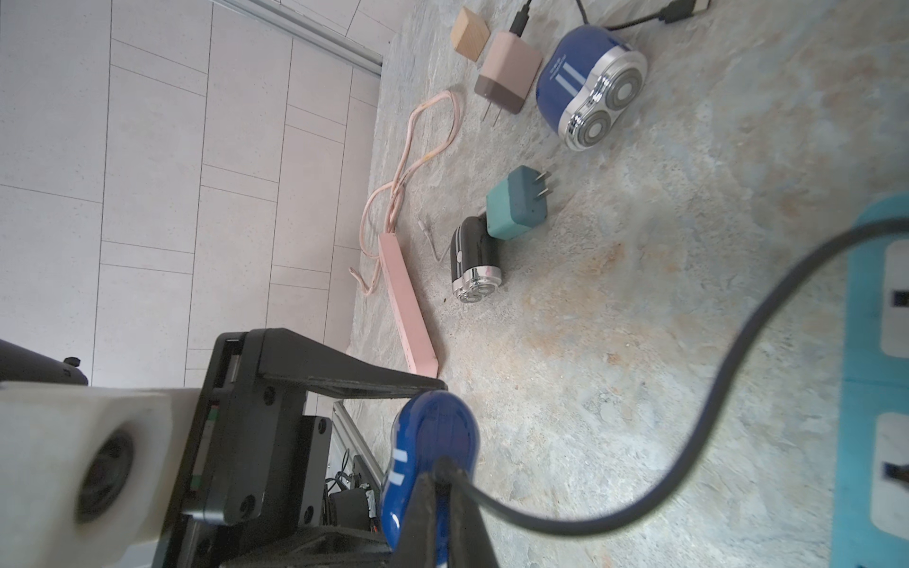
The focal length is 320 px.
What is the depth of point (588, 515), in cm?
20.8
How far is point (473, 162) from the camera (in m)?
0.350
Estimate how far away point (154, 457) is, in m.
0.095
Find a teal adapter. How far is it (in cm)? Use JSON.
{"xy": [516, 199], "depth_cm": 25.1}
